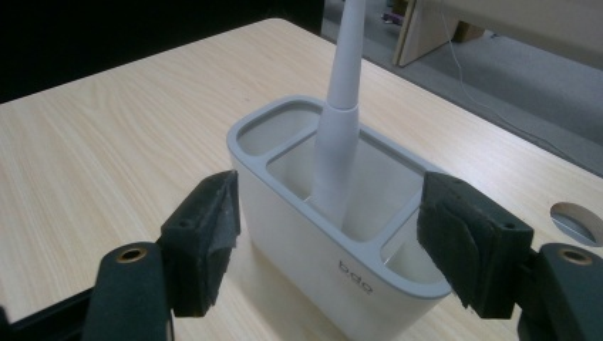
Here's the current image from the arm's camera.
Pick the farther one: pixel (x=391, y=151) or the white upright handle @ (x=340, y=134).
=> pixel (x=391, y=151)
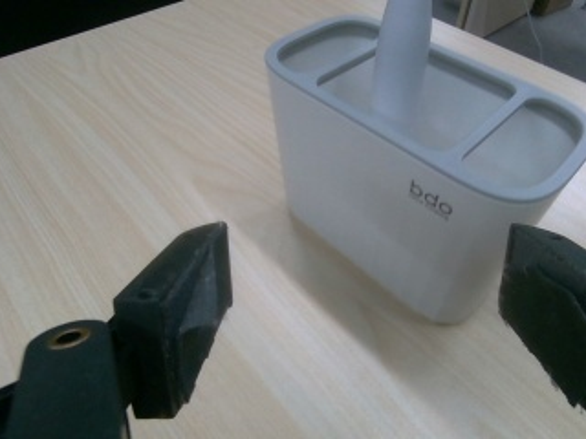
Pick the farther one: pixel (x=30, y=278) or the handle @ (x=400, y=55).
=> pixel (x=30, y=278)
